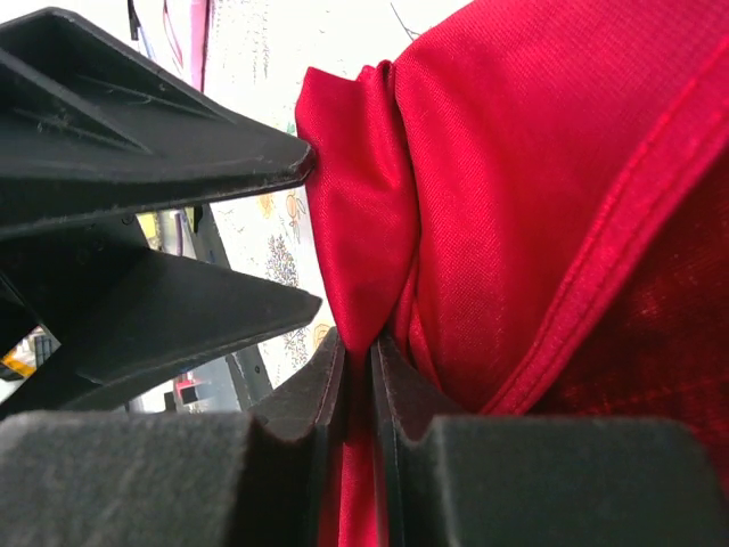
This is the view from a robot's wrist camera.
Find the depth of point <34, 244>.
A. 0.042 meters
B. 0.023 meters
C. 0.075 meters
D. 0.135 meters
D
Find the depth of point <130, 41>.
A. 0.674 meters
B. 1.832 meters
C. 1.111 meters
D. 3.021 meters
A
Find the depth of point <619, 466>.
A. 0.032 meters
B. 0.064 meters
A
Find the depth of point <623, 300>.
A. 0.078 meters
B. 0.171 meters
A
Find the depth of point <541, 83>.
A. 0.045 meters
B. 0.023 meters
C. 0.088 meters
C
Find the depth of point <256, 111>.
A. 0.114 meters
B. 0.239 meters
B
